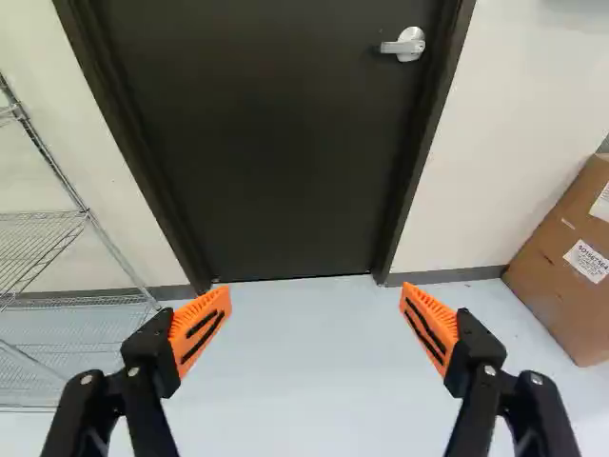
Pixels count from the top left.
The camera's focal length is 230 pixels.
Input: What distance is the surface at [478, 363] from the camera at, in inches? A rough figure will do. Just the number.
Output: 4
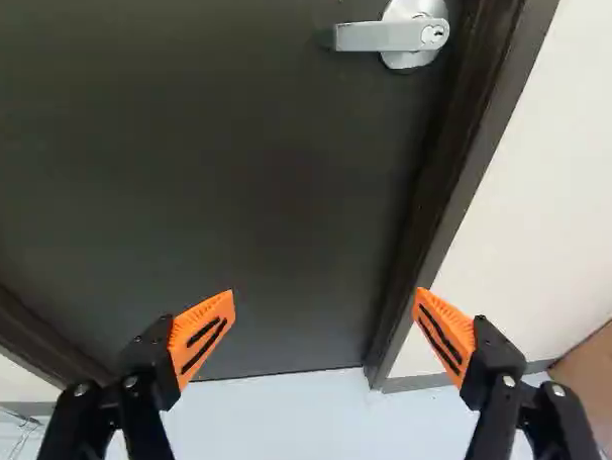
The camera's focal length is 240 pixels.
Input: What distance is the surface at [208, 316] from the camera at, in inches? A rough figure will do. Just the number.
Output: 6
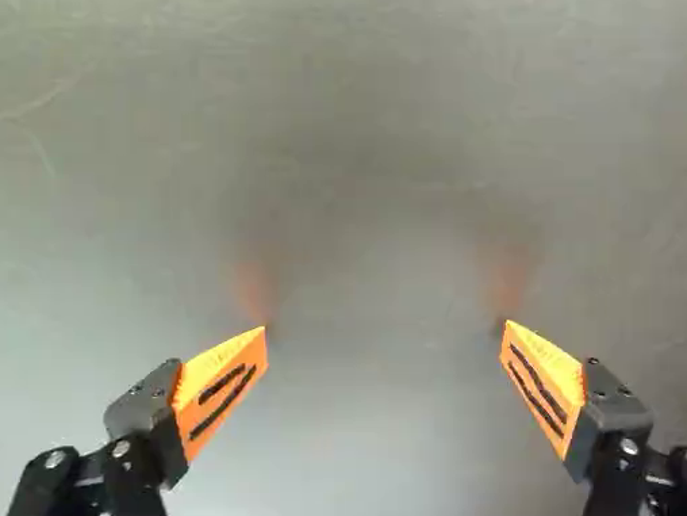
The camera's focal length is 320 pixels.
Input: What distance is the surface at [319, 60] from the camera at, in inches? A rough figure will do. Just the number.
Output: 5
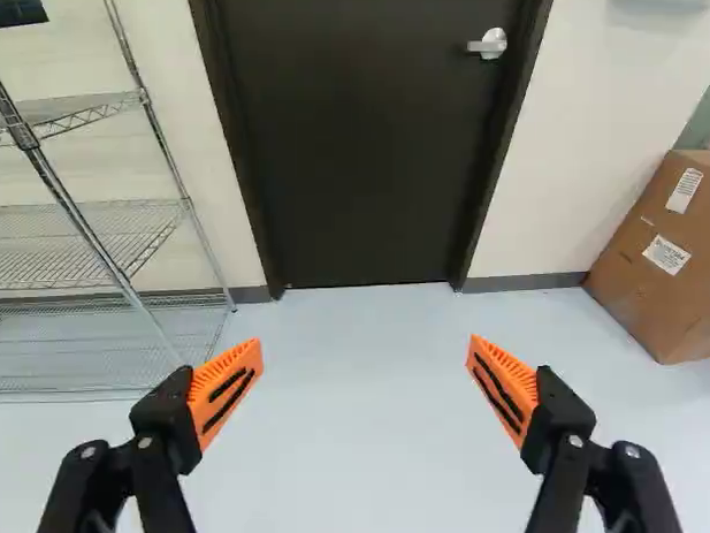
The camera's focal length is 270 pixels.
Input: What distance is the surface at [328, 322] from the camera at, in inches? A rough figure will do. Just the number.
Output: 53
